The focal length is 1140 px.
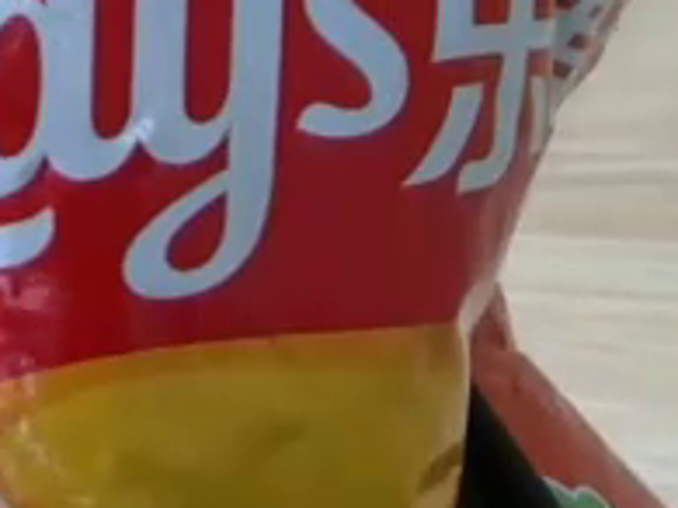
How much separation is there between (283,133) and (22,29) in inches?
0.63

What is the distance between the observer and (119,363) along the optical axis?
0.068m

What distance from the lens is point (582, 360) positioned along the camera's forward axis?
32.5 cm

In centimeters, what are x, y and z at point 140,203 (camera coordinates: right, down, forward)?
(-1.2, -0.3, 6.6)

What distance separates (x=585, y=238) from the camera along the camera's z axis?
1.173 feet

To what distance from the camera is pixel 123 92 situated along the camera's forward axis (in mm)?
65

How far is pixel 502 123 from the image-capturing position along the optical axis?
0.248 feet

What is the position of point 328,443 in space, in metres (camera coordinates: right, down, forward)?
(-0.001, 0.012, 0.073)

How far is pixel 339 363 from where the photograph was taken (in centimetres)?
7.2

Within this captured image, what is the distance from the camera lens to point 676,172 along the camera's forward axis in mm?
355

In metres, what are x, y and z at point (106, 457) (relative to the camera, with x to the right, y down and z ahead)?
(-0.014, 0.013, 0.069)

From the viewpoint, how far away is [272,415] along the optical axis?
7.1cm

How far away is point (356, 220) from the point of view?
7.1 cm
